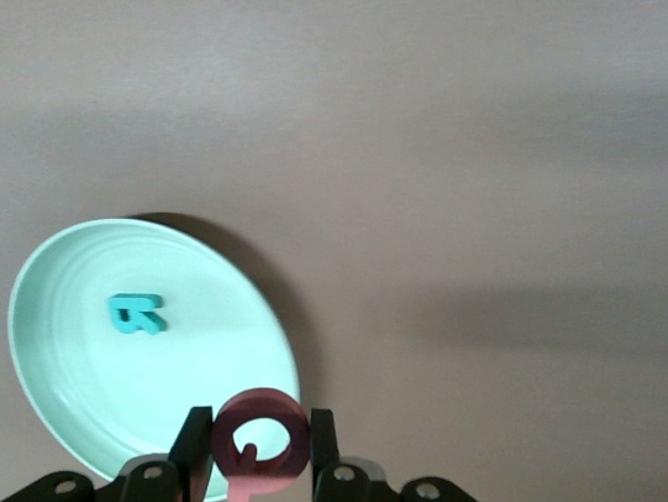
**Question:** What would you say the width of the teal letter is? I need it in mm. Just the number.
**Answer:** 32

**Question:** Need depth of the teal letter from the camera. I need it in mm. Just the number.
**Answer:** 303

